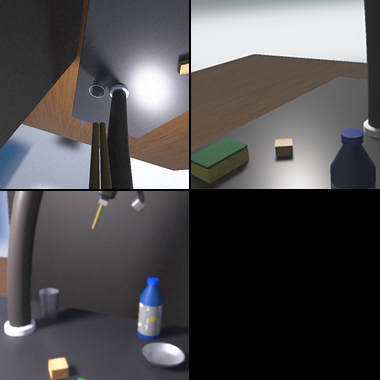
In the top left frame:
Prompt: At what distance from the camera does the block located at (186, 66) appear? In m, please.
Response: 0.299

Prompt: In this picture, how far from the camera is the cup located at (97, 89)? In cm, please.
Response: 42.1

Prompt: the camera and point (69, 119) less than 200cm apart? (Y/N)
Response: N

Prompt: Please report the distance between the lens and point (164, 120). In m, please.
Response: 0.547

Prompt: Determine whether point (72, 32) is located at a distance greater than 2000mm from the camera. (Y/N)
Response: N

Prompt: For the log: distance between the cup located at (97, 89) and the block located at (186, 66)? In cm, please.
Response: 32.1

